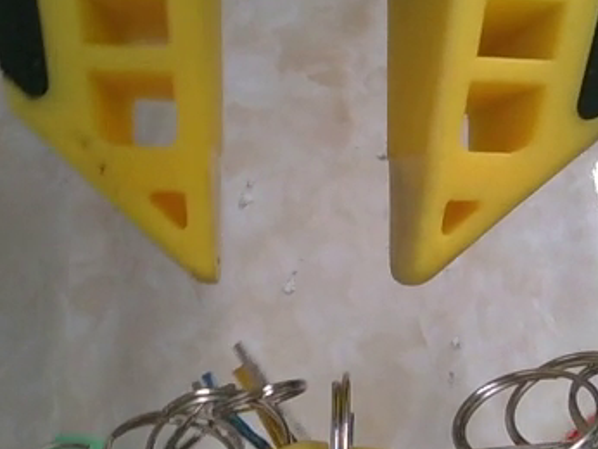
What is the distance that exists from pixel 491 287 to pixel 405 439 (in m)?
0.08

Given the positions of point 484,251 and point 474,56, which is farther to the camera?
point 484,251

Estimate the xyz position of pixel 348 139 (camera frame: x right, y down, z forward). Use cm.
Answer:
(2.5, -4.3, 34.5)

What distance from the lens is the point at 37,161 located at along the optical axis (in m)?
0.37

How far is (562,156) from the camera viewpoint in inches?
3.71

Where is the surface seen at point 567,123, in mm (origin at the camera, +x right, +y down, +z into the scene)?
(37, -14, 92)

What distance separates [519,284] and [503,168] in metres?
0.23

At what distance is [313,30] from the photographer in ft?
1.22

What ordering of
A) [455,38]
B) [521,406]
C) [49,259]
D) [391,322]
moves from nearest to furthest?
[455,38]
[521,406]
[391,322]
[49,259]

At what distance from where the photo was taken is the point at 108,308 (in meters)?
0.33

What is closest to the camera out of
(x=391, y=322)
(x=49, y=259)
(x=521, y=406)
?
(x=521, y=406)

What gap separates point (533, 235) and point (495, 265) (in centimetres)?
2.3

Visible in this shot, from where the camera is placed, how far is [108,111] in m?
0.09

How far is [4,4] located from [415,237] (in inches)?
2.43

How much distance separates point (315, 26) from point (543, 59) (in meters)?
0.30

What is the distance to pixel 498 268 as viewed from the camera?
1.013ft

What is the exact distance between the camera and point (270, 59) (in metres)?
0.37

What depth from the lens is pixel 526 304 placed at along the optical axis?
0.30 metres

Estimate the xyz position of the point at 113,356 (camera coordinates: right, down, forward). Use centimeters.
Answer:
(-8.7, 6.2, 32.4)

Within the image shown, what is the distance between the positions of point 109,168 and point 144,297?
0.820 feet

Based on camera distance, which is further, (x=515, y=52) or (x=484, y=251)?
(x=484, y=251)

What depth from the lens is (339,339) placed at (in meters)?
0.31
